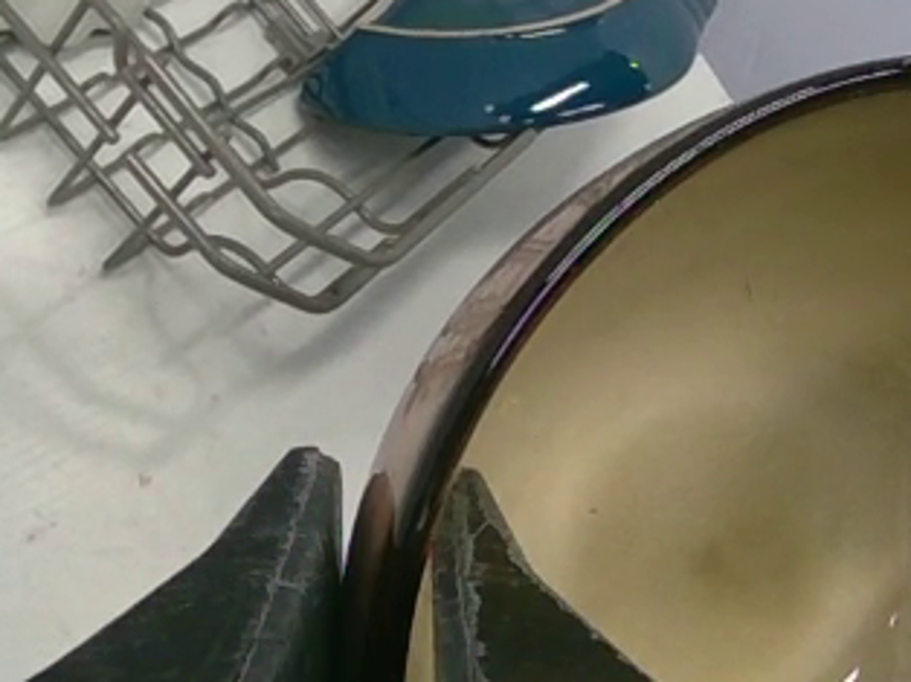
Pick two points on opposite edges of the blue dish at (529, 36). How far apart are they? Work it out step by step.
Physical size: about 17.7 cm
Edge pixels: (319, 65), (712, 9)
Apparent size = sqrt((712 - 319)^2 + (65 - 9)^2) = 397 px
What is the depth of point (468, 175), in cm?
53.2
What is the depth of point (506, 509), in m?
0.160
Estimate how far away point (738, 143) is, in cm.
12.7
